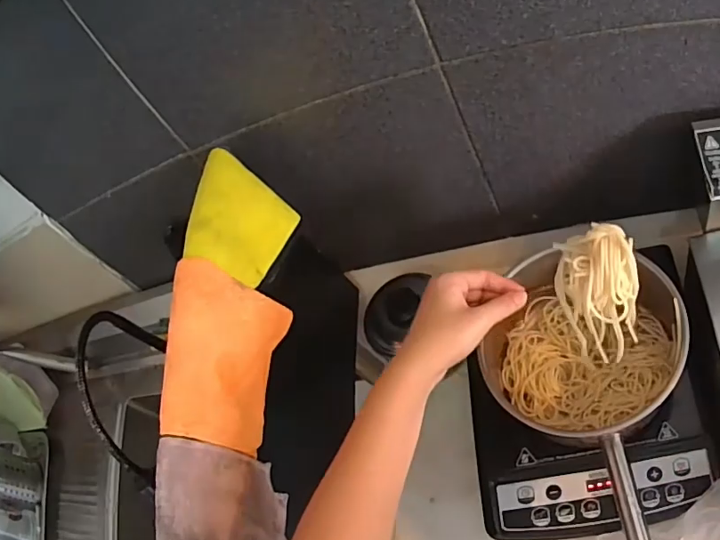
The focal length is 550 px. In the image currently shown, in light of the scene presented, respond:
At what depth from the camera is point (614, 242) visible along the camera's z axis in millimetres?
388

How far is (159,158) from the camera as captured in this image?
2.038ft

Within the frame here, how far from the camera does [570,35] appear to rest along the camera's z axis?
17.26 inches

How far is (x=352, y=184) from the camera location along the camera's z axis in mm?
655

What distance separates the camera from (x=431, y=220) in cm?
69.5

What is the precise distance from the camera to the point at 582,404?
54.1 cm

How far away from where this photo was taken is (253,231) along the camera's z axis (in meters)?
0.543

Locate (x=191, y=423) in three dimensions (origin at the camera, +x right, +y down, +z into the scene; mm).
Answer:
(-147, 119, 433)

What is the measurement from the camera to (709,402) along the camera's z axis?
48.5 cm

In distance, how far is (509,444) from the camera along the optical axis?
0.578 metres

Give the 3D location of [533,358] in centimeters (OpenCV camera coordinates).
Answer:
(19.5, 9.9, 59.1)

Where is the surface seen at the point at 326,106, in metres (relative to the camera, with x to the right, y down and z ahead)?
(-0.042, -0.164, 0.544)

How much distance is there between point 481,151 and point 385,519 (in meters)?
0.394
